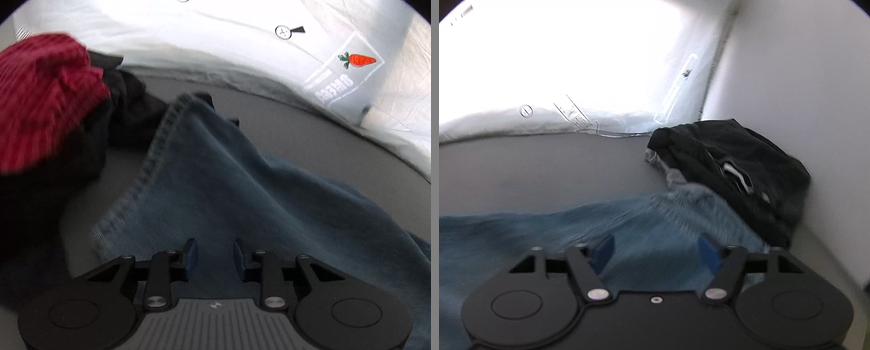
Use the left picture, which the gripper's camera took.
- Depth-wise, point column 92, row 89 or point column 311, row 67: which comes first?
- Point column 92, row 89 is the nearer one.
- Can you measure point column 386, row 198 to point column 371, row 79 (mm)? Roughly is fine.
- Best guess: 224 millimeters.
- Point column 223, row 309 or point column 193, row 82, farther from camera?
- Point column 193, row 82 lies farther out.
- Point column 386, row 198 vs point column 140, row 119: is the first one farther from the camera? (yes/no)
- yes
- Depth to point column 371, row 79, please. Report lengths in mm. Roughly is fine.
- Somewhere near 249 millimeters.
